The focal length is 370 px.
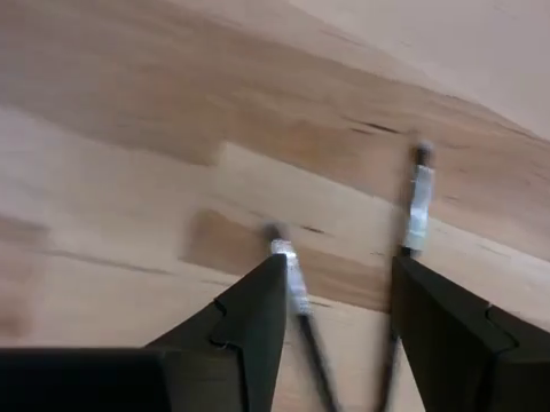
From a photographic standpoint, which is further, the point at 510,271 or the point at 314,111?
the point at 510,271

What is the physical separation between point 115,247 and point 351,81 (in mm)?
99

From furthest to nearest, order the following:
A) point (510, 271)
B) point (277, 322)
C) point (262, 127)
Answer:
point (510, 271) → point (262, 127) → point (277, 322)

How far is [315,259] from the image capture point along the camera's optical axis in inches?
5.96

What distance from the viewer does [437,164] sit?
5.68 inches

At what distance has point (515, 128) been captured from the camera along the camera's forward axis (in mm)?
145

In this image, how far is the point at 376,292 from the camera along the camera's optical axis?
16.6 centimetres

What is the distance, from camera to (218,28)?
0.111 m

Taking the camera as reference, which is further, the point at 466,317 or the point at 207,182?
the point at 207,182

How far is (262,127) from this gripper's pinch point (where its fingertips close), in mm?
54

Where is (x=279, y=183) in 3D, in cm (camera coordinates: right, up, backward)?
(0.2, 0.8, -13.5)

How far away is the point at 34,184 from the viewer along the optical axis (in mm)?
119

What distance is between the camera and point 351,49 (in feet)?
0.394

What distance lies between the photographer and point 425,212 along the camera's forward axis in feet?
0.502

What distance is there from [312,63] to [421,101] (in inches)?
1.72

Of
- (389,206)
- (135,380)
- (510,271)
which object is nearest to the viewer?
(135,380)

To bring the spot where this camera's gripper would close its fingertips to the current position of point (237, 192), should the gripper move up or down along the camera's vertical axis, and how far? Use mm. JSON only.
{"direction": "up", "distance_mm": 25}

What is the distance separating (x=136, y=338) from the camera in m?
0.150

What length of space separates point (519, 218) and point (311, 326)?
11.0cm

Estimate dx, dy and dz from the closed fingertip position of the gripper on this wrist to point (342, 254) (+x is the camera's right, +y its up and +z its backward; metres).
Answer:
(0.010, 0.000, -0.045)

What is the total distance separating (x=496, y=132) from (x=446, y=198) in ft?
0.108

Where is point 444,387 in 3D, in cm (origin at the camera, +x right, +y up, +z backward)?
(3.2, -3.4, -6.7)

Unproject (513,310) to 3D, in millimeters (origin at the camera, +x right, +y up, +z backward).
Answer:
(131, -58, -193)

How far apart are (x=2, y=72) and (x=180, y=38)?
0.158ft

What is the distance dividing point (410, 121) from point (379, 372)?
0.131 meters

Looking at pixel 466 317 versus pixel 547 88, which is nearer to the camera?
pixel 466 317

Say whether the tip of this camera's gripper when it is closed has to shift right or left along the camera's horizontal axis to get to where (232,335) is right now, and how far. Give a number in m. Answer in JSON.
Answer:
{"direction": "left", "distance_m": 0.025}
